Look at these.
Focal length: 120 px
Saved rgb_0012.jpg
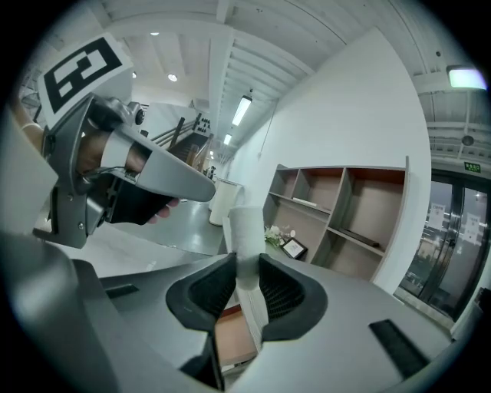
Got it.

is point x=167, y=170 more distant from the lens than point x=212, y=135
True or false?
False
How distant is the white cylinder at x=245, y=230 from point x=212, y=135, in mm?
Approximately 4998 mm
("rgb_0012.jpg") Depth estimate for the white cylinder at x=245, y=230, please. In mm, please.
Approximately 111 mm
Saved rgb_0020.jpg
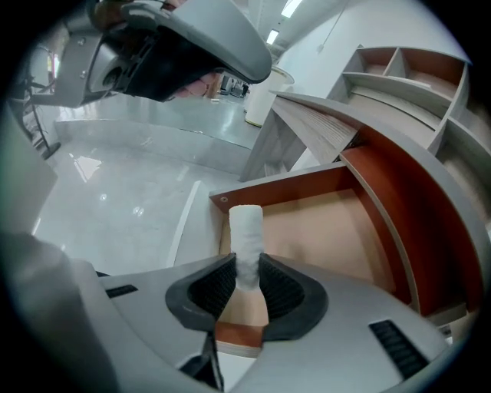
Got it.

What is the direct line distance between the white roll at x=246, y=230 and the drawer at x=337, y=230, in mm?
Approximately 130 mm
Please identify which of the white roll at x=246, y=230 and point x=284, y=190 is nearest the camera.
The white roll at x=246, y=230
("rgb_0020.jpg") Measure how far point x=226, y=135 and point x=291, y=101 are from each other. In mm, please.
Approximately 690 mm
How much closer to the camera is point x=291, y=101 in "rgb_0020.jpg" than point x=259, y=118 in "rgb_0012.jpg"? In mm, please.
2313 mm
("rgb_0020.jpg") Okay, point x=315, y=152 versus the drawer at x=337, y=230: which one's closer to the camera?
The drawer at x=337, y=230
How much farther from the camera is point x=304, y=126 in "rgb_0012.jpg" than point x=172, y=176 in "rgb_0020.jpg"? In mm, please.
169 mm
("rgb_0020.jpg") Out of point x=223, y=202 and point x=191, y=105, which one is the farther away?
Point x=191, y=105
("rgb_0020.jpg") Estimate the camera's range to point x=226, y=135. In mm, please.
Approximately 887 mm
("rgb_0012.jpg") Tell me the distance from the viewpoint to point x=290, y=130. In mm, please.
Approximately 1174 mm
